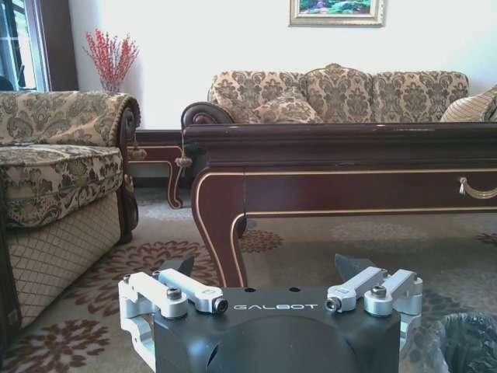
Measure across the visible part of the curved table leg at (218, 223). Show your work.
Real size: about 27.1 cm
Edge pixels: (217, 170), (220, 282)
Apparent size = sqrt((220 - 217)^2 + (282 - 170)^2) = 112 px
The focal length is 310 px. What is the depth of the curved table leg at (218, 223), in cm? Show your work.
Distance from the camera = focal length * real size / apparent size = 310 * 27.1 / 112 = 75.0 cm
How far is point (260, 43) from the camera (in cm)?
256.4
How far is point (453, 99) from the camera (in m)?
2.35
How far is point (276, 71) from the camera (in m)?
2.36
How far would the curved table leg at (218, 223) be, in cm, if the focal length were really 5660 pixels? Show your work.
Distance from the camera = focal length * real size / apparent size = 5660 * 27.1 / 112 = 1369.5 cm
